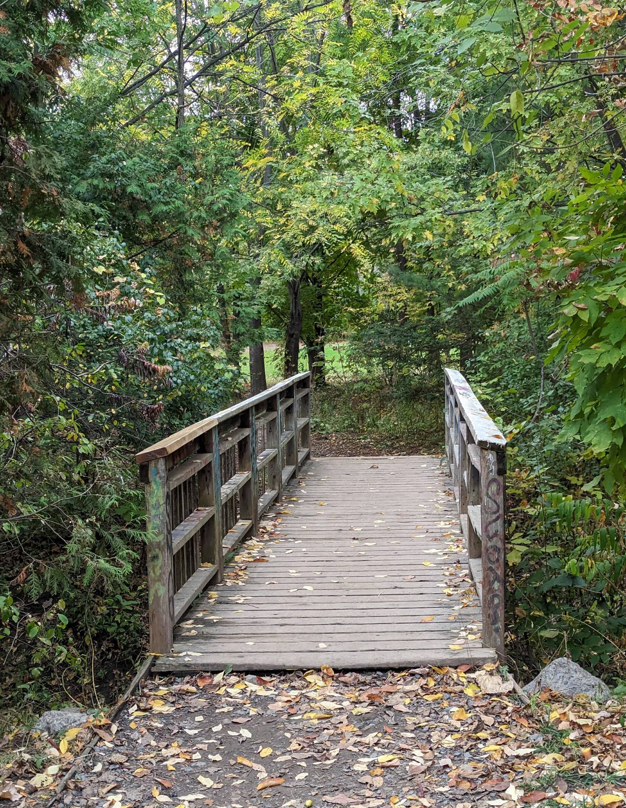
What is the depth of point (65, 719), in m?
3.914
